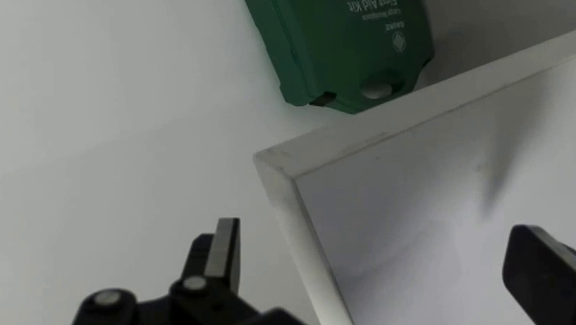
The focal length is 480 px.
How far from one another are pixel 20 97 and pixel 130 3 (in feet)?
0.771

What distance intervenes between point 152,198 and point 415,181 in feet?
1.964

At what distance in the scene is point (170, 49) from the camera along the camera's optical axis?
796mm

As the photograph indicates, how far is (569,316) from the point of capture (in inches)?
5.20

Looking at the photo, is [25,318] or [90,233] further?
[90,233]

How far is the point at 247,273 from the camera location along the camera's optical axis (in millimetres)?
775

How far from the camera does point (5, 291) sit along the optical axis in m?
0.598

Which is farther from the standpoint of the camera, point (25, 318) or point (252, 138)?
point (252, 138)

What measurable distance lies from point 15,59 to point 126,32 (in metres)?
0.171

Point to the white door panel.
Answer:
(423, 255)

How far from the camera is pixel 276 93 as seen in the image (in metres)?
0.883

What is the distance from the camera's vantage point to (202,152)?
782mm

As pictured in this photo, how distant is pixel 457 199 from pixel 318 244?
68 mm

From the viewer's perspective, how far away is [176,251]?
0.722m

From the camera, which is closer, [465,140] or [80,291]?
[465,140]

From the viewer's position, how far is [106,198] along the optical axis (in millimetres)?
688

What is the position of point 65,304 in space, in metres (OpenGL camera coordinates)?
(-0.302, -0.192, -0.628)

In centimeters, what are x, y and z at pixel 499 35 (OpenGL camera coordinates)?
(40.6, 24.2, -97.3)
